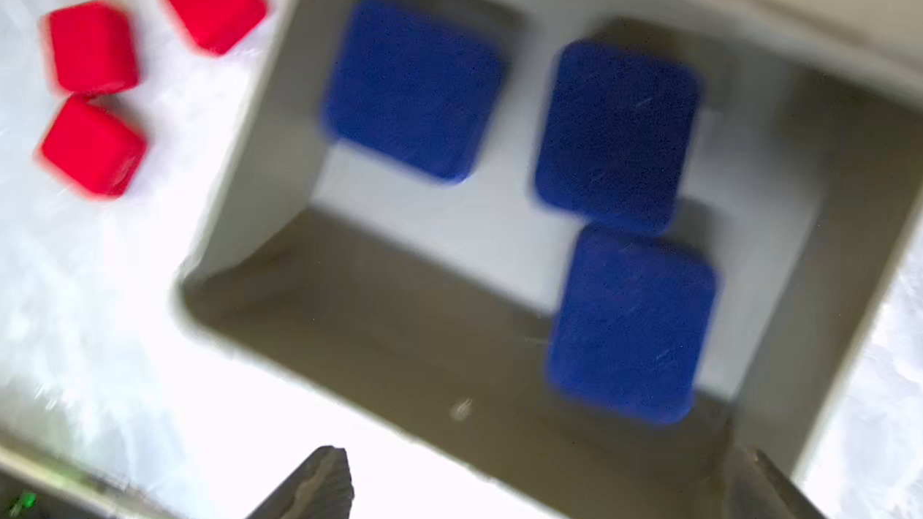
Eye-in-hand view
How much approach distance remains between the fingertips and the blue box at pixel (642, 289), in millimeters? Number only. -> 79
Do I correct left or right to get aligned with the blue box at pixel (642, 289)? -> right
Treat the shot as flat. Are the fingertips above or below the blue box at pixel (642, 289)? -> below
